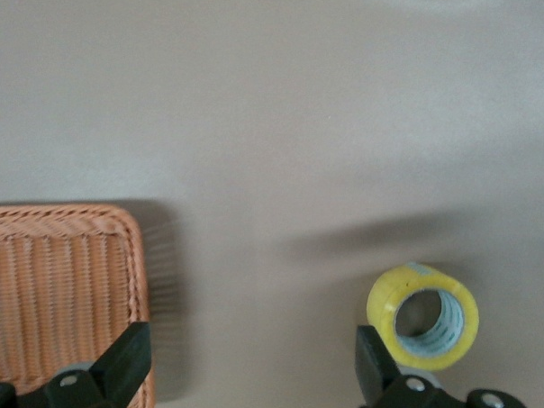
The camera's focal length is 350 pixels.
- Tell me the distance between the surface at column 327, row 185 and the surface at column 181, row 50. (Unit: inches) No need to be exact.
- approximately 9 in
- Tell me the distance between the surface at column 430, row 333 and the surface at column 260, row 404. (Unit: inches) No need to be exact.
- approximately 9 in
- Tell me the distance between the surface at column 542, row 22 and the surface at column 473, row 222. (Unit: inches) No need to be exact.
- approximately 9 in
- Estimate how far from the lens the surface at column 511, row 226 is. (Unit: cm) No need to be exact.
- approximately 41 cm
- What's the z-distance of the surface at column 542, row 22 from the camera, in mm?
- approximately 395 mm
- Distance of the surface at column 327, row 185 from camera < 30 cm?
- no
